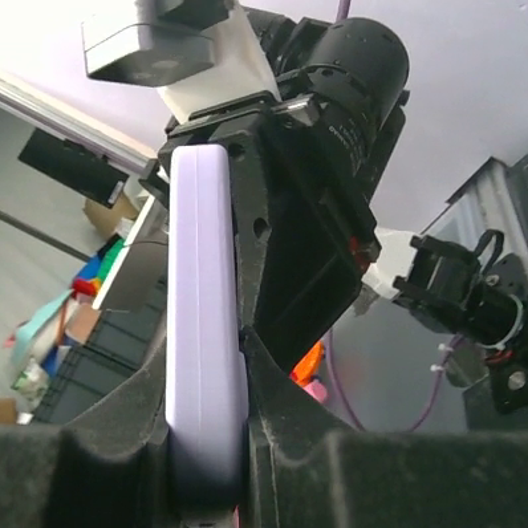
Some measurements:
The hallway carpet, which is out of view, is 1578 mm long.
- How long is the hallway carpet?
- 1578 mm
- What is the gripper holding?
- A long, pale lavender object
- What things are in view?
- A pale lavender object, black robot arm parts, a purple cable, a dark crate, a pile of colourful items and something orange.
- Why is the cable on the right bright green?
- It isn't green; the cable is purple.
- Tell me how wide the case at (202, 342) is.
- It's about 1.2 centimeters across.
